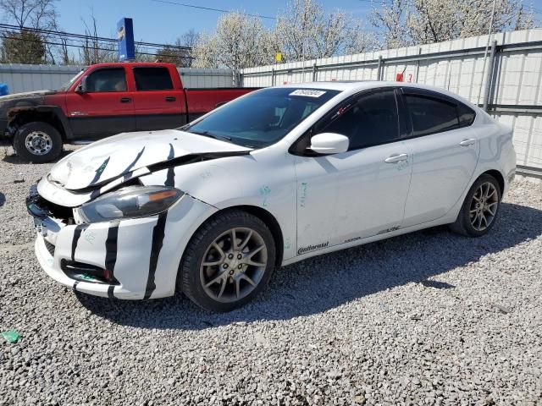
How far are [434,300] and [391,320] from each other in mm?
508

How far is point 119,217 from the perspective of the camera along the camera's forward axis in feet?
8.44

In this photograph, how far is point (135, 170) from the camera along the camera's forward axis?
9.08 feet

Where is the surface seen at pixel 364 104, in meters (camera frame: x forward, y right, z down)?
(3.57, 0.78, -0.83)

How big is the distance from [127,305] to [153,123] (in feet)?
23.1

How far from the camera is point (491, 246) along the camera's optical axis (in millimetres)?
4363

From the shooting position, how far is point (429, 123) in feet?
13.0

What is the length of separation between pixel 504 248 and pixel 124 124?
768 centimetres

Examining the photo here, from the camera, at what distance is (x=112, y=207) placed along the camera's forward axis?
2592mm

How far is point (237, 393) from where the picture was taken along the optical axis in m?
2.23

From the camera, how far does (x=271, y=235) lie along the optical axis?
3023 millimetres

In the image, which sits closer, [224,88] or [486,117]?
[486,117]

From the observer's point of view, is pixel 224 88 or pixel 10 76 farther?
pixel 10 76

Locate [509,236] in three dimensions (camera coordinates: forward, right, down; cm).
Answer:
(466, 261, 37)

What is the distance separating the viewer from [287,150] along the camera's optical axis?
3094 millimetres

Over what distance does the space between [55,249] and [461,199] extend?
3584 millimetres

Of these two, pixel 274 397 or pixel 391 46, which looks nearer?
pixel 274 397

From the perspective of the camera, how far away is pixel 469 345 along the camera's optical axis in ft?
8.83

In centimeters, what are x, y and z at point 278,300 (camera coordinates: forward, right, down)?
(318, 5, 73)

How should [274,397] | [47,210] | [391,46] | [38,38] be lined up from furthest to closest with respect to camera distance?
[38,38]
[391,46]
[47,210]
[274,397]

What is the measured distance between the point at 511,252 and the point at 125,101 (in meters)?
7.82

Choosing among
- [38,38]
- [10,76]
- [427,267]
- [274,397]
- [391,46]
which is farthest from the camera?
[38,38]

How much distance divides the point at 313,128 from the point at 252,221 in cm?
89
